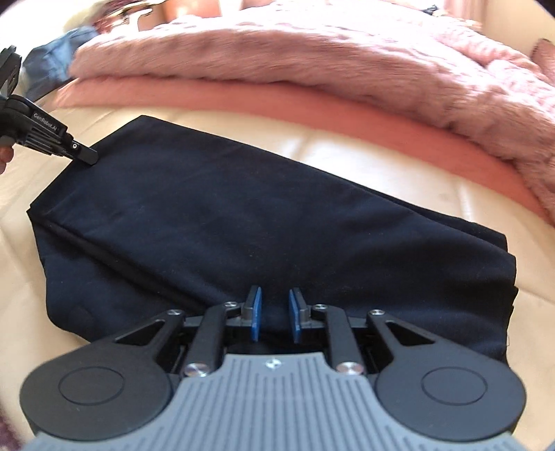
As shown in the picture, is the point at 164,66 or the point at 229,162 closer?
the point at 229,162

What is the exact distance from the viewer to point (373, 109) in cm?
30.1

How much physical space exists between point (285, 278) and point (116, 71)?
0.590 metres

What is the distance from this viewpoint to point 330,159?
0.251 meters

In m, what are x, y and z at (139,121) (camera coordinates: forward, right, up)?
(0.265, -0.168, 0.138)

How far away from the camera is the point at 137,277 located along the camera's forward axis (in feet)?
0.507

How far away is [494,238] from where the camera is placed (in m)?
0.159

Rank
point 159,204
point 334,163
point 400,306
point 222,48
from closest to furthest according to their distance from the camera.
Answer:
point 400,306
point 159,204
point 334,163
point 222,48

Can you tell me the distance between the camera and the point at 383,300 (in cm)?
14.4

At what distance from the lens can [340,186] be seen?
19.5 centimetres

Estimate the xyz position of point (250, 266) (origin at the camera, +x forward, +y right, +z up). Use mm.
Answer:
(161, -16, -21)

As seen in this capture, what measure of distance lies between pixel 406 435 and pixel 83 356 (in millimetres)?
82

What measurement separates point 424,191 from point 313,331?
19.9cm

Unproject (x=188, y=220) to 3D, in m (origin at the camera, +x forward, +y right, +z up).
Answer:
(0.186, -0.065, 0.010)

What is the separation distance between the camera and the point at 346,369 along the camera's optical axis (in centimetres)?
5.7

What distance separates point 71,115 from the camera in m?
0.419

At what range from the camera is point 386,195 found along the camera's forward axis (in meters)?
0.187

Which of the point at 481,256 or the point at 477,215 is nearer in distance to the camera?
the point at 481,256

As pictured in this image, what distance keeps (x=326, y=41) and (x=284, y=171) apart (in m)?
0.231

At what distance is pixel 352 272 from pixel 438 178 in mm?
168

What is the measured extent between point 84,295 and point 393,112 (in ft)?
1.293

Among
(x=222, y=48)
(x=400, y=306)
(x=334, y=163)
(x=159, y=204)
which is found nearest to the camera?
(x=400, y=306)
